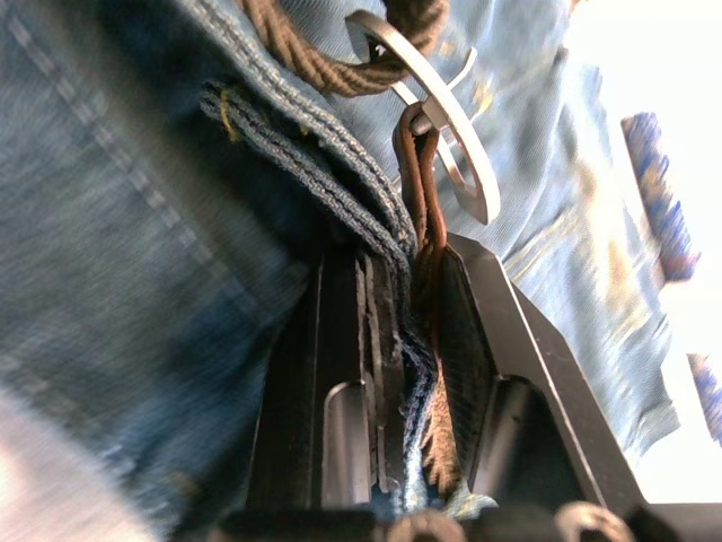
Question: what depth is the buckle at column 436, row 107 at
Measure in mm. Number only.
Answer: 82

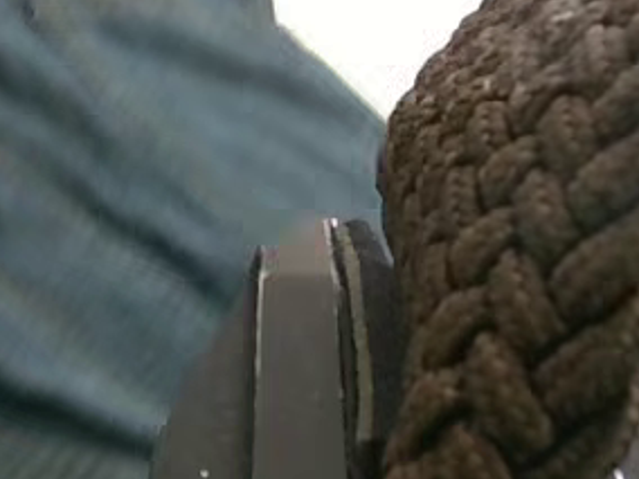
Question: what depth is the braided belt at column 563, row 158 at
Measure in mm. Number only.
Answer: 61

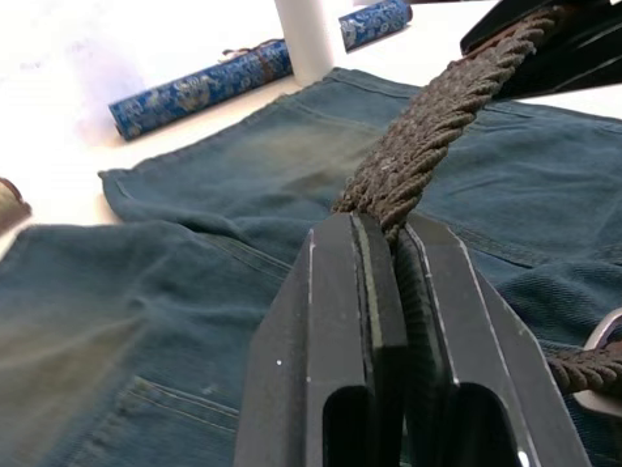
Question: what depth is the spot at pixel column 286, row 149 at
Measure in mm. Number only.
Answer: 444

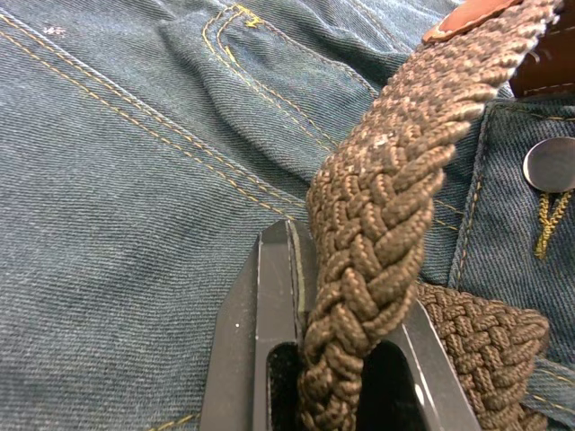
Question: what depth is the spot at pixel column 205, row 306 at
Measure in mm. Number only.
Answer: 91

